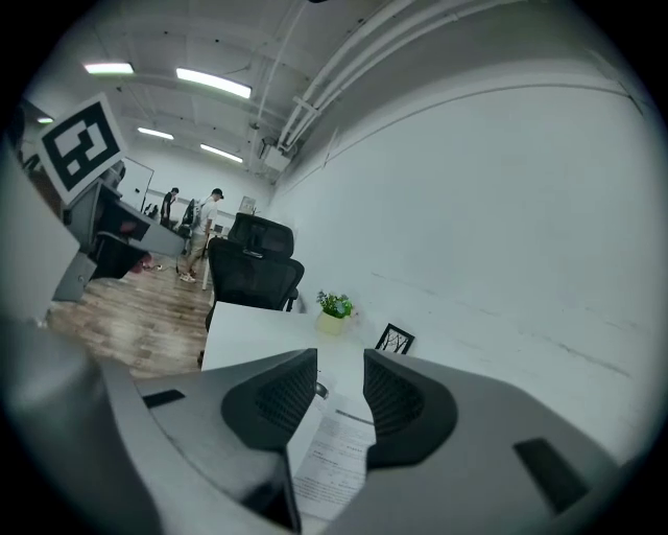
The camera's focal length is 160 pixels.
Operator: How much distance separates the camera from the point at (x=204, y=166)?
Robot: The camera is 3.616m from the point at (x=204, y=166).
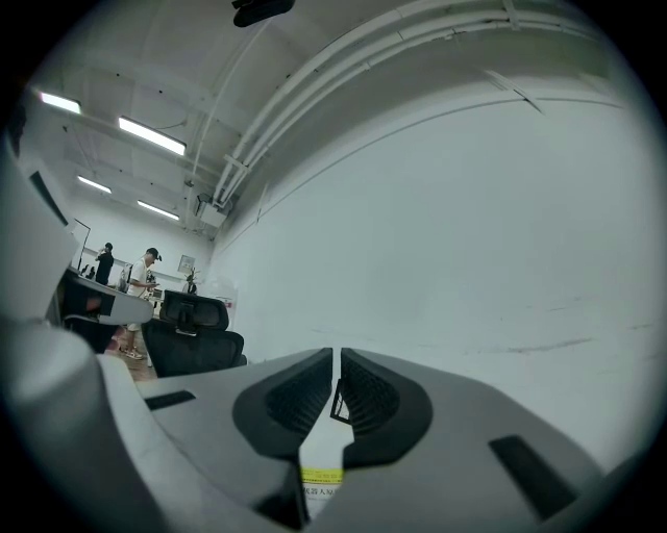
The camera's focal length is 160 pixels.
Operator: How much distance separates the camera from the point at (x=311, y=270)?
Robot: The camera is 0.848m from the point at (x=311, y=270).
